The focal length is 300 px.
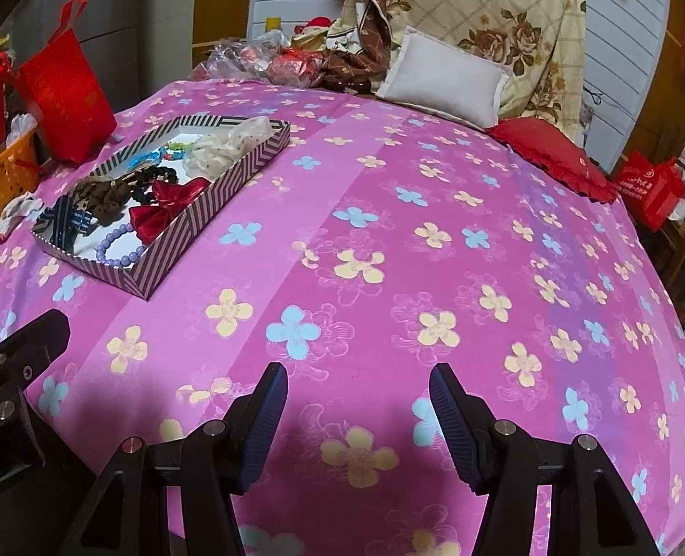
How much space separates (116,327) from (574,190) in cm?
86.5

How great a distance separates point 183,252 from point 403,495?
26.4 cm

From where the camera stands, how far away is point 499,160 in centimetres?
53.2

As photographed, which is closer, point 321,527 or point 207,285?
point 321,527

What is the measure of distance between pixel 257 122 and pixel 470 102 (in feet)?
2.600

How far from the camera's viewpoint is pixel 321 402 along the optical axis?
176 millimetres

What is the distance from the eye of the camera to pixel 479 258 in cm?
29.4

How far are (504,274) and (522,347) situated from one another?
0.298ft

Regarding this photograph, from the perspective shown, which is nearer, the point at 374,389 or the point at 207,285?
the point at 374,389

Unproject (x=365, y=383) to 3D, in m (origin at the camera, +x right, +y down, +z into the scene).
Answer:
(0.015, 0.070, 0.188)

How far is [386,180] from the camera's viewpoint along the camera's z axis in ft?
1.233

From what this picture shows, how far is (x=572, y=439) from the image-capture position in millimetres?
161

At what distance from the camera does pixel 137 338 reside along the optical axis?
184mm

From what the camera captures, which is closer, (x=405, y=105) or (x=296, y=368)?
(x=296, y=368)

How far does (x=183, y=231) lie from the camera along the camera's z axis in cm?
23.6

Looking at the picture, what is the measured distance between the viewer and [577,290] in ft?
0.940

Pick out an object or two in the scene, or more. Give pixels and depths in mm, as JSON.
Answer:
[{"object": "tray", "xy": [217, 208], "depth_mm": 284}]

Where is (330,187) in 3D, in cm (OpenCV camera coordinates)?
(-1.5, -10.9, 34.4)
